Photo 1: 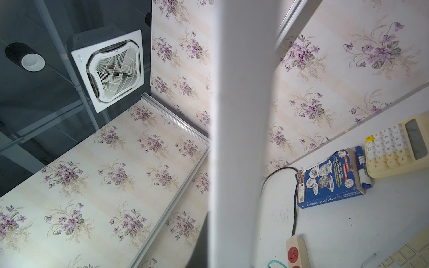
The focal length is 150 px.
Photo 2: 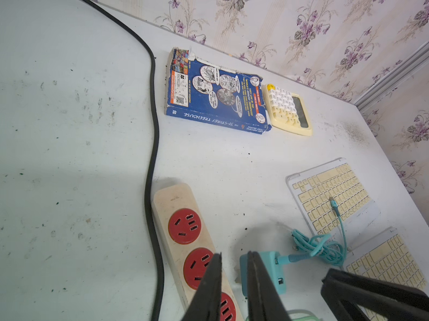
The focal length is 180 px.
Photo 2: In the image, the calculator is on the right.
